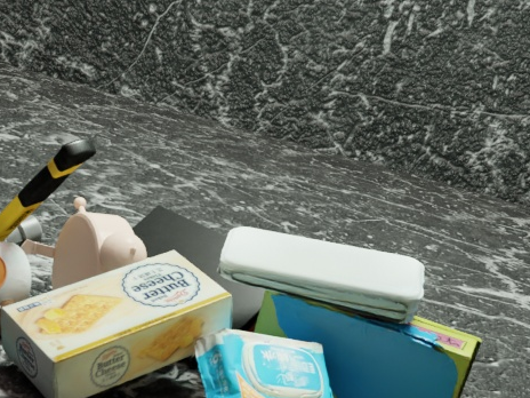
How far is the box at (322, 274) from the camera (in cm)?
108.2
